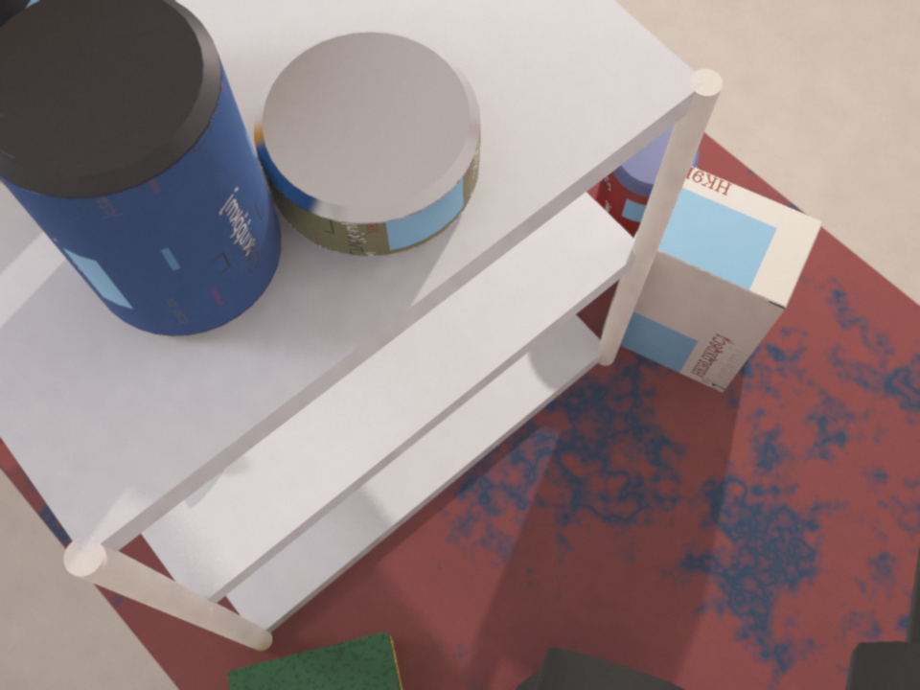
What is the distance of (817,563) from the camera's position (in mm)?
657

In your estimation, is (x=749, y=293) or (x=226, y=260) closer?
(x=226, y=260)

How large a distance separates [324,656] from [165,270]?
361mm

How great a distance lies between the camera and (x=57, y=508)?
34.7 centimetres

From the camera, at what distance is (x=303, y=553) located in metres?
0.644

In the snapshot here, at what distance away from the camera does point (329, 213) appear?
35.3cm

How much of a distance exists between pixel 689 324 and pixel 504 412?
0.139 meters

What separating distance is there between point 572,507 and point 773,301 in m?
0.202

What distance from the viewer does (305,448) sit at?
0.512 m

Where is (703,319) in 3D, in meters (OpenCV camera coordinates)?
(0.153, -0.016, 0.620)

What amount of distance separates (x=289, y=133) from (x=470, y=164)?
6.7cm

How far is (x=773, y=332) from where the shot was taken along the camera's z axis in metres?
0.718

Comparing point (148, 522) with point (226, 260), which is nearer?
point (226, 260)

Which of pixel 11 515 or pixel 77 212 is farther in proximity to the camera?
pixel 11 515

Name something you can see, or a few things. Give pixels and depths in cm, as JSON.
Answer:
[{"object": "can", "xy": [136, 160], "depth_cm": 27.2}]

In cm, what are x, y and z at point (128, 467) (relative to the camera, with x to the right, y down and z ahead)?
(-11.8, 4.4, 35.3)

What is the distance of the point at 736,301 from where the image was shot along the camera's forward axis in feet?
1.908

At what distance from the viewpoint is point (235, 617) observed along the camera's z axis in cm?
53.9
